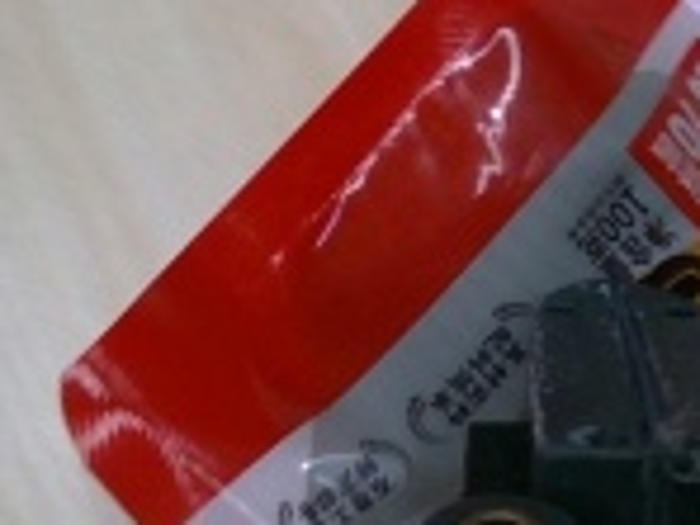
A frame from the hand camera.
Q1. The spot at (305, 49) or the spot at (588, 319), which one's closer?
A1. spot at (588, 319)

Q2. The spot at (323, 21) or the spot at (465, 120), which one's closer?
A2. spot at (465, 120)

Q3. The spot at (551, 465) or the spot at (319, 286), which one's closer?
A3. spot at (551, 465)

Q4. Depth estimate for the spot at (480, 177), please. (in cm) Digits only.
A4. 10

